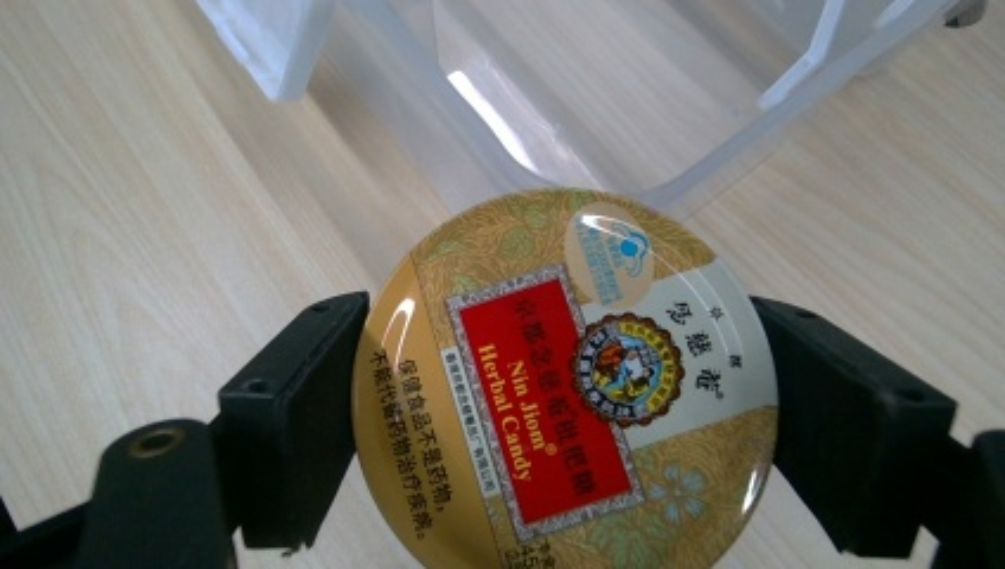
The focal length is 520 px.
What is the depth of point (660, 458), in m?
0.077
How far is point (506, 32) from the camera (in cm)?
27.5
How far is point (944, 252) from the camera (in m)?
0.249
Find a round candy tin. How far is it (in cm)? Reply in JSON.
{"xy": [567, 397], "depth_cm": 7.8}
